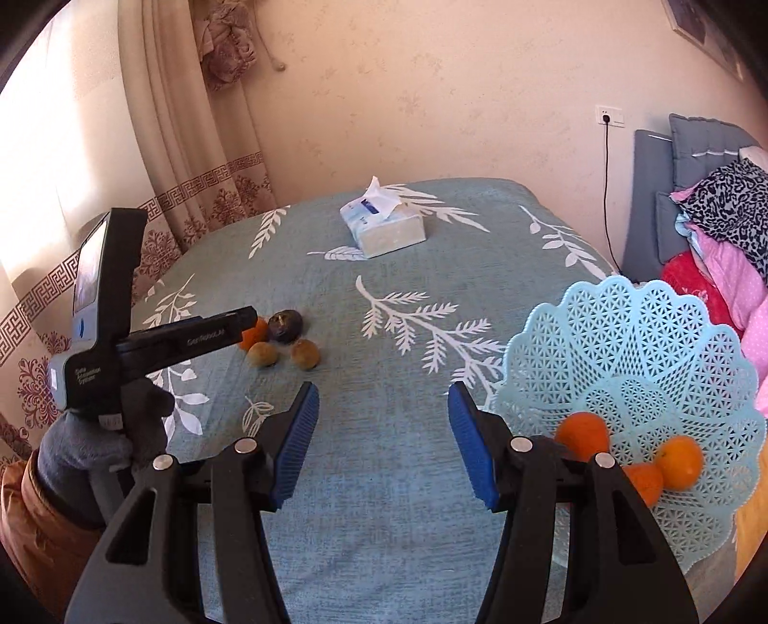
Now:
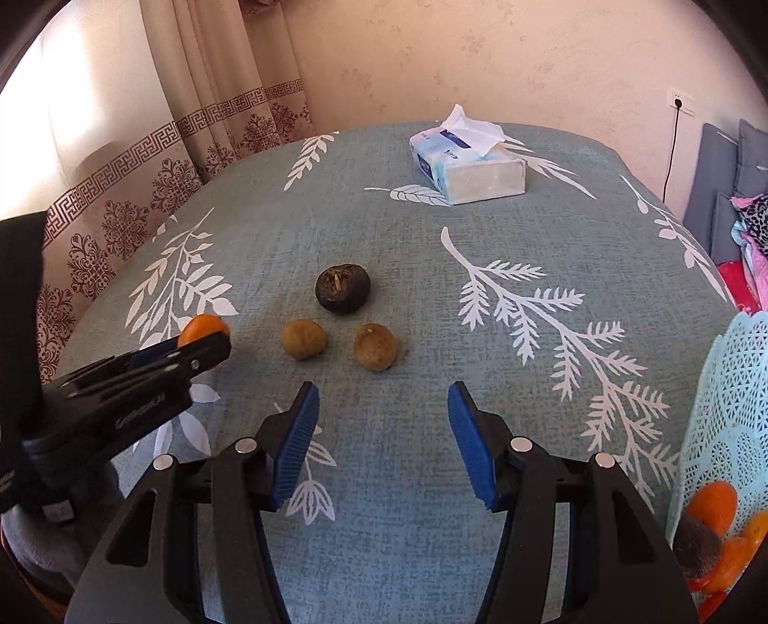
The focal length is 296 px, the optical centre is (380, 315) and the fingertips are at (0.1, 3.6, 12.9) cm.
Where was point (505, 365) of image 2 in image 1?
[390, 356]
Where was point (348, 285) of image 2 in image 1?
[287, 323]
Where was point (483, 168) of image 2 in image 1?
[387, 227]
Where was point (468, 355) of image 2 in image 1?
[364, 354]
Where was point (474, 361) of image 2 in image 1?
[367, 357]
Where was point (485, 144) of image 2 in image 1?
[388, 208]
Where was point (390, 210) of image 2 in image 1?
[323, 268]
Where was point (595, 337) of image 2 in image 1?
[463, 331]
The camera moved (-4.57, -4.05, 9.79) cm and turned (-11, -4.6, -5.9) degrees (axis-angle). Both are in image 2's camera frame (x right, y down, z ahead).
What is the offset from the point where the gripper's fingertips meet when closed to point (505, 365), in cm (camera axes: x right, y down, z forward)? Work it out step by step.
Same point in image 1: (390, 356)
Lens distortion: too large to triangulate
Depth by eye ≈ 15.9 cm
Right of the camera ≈ 7.3 cm
Down from the camera ≈ 2.9 cm
From the fingertips = (right, down, depth) - fingertips = (7.3, 2.9, 15.9) - (0.1, 3.6, 12.9) = (7.2, -0.7, 3.0) cm
If I closed now, would that point be between the fingertips? no
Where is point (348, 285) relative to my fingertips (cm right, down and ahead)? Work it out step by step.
Same point in image 1: (287, 323)
Lens distortion: too large to triangulate
Depth by eye ≈ 19.9 cm
Right of the camera = (x - centre x) × depth / focal length = (348 - 380) × 19.9 / 296 = -2.2 cm
Down from the camera = (y - centre y) × depth / focal length = (285 - 315) × 19.9 / 296 = -2.0 cm
From the fingertips = (right, down, depth) - fingertips = (-2.2, -2.0, 19.9) - (0.1, 3.6, 12.9) = (-2.3, -5.6, 7.0) cm
If I closed now, would that point be between the fingertips? no
